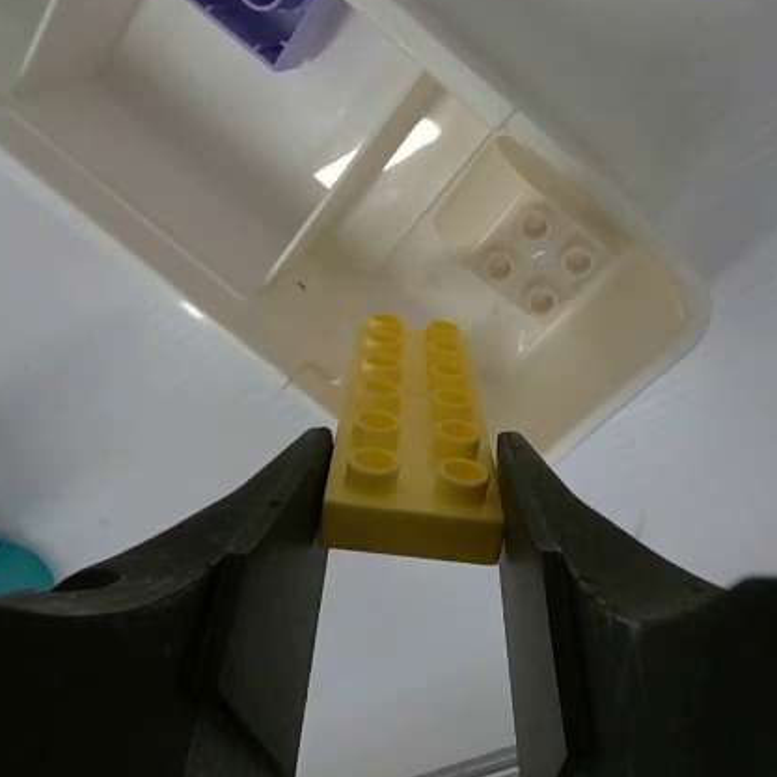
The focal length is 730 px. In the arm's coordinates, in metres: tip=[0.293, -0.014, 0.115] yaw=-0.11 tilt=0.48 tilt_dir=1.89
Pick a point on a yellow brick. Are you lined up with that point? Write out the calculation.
Yellow brick: at (412, 481)
Where the gripper would land: (414, 448)
Error right in the picture ≈ 0.004 m
Error up in the picture ≈ 0.006 m, ignoring height (the point only appears below the landing spot because of the viewpoint)
Picture right, in the arm's axes = (cos(yaw), sin(yaw)) = (cos(-0.11), sin(-0.11)) = (0.994, -0.110)
Picture up, in the arm's axes = (-sin(yaw), cos(yaw)) = (0.110, 0.994)
Move = error right * picture right + error up * picture up = 0.004 * (0.994, -0.110) + 0.006 * (0.110, 0.994) = (0.005, 0.006) m
Target = tip + move = (0.293, -0.014) + (0.005, 0.006) = (0.298, -0.008) m
Distance to move = sqrt(0.005^2 + 0.006^2) = 0.008 m
Lined up (within 0.02 m)? 0.008 < 0.02, so yes
